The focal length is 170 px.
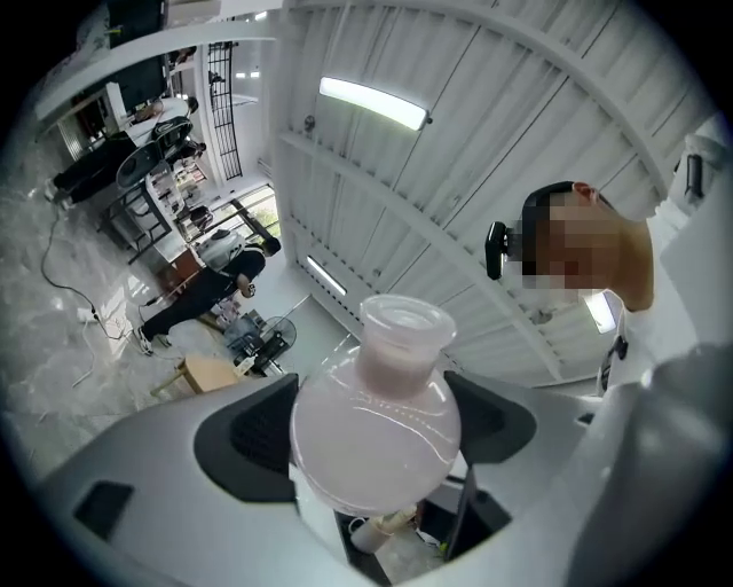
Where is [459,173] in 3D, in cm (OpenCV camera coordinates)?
(82.1, -108.5, 130.5)

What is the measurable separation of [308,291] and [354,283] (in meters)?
2.224

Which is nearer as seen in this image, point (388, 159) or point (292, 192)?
point (388, 159)

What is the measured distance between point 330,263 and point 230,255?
2.258 metres

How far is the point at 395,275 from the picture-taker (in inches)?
109.61

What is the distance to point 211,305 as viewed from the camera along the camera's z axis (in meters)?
1.330

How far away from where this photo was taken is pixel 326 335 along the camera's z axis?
15.858 feet

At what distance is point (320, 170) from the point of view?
2253 mm

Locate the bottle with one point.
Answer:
[378, 402]

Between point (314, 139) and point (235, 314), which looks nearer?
point (314, 139)

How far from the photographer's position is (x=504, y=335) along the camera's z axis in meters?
2.106

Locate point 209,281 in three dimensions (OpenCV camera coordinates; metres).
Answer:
(-1.478, -0.094, 1.247)

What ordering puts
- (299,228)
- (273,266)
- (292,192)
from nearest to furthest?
(292,192) → (299,228) → (273,266)

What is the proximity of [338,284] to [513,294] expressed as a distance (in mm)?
2990

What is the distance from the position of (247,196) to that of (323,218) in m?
5.712

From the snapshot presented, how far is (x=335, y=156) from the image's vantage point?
187.6 cm

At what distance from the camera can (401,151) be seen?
147.4 cm

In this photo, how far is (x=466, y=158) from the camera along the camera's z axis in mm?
1178
